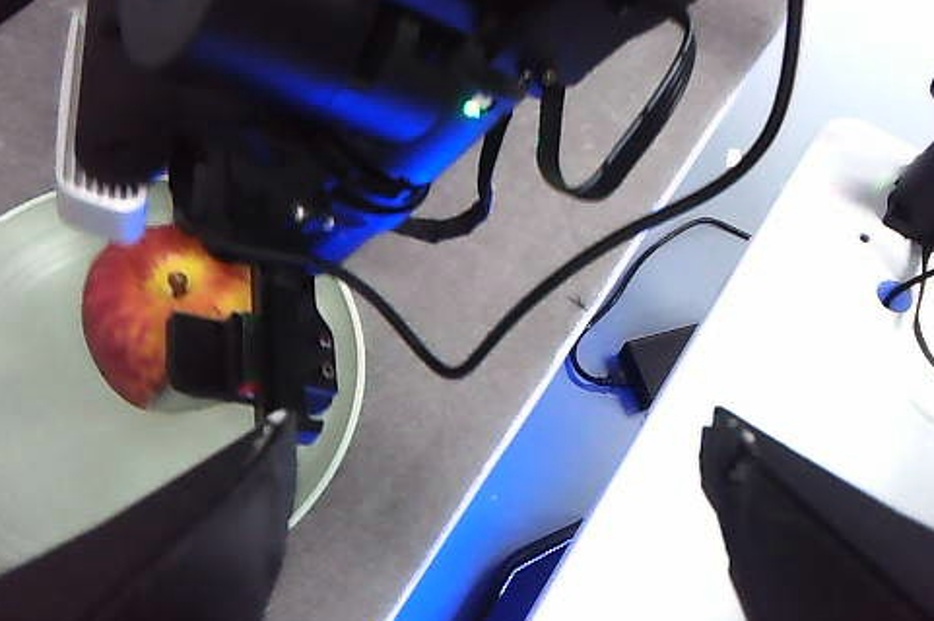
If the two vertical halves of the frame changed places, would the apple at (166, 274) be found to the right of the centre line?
Yes.
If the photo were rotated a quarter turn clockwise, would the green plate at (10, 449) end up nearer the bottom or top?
Top.
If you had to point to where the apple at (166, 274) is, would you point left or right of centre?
Left.
